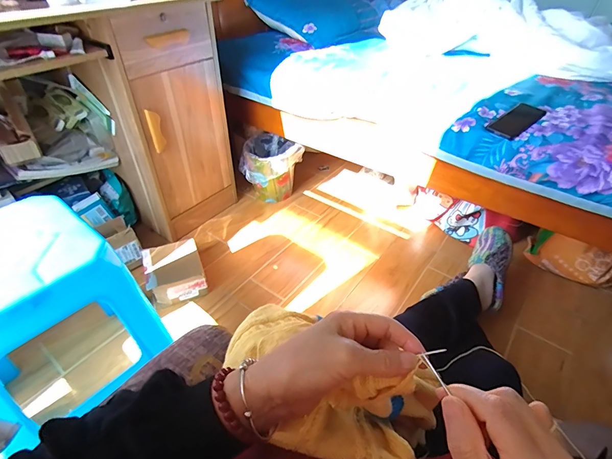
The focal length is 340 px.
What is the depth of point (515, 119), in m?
0.923
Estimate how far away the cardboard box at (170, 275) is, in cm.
111.0
